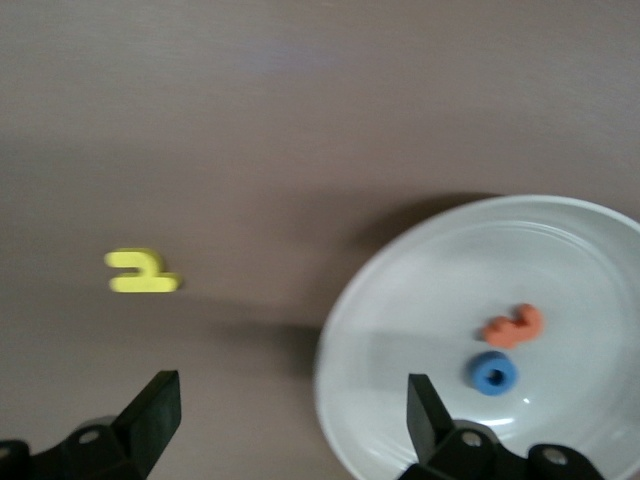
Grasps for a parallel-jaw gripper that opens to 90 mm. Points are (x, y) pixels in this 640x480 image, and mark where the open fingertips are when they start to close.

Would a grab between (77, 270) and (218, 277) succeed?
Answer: Yes

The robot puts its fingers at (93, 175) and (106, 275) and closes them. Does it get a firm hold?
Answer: No

